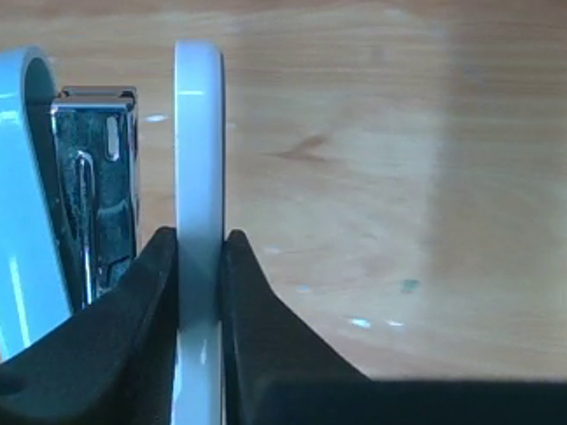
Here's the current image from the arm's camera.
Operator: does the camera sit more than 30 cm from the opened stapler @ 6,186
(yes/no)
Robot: No.
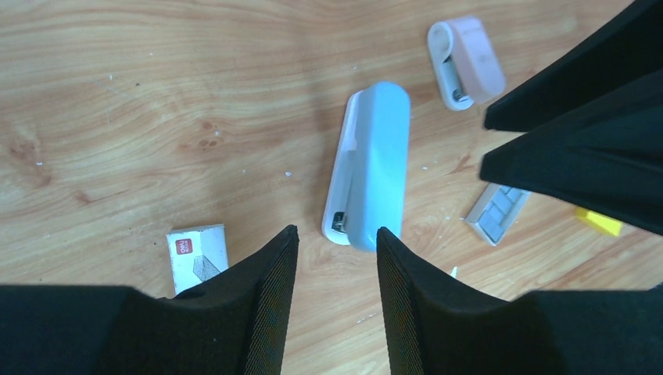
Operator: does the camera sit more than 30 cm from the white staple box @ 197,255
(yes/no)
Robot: No.
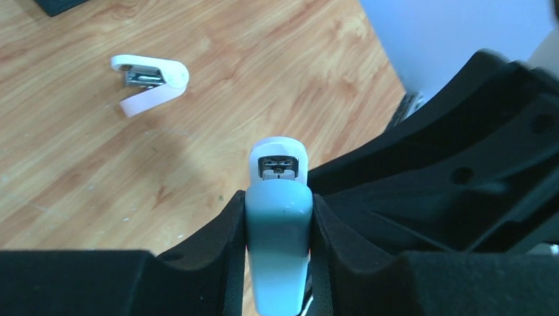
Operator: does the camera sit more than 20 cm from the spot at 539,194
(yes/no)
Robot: No.
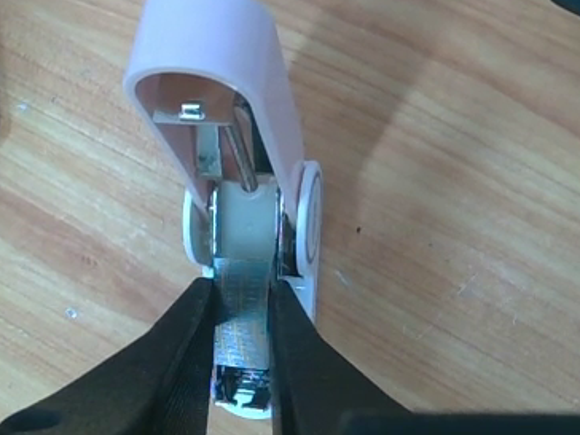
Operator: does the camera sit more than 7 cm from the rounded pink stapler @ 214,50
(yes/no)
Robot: Yes.
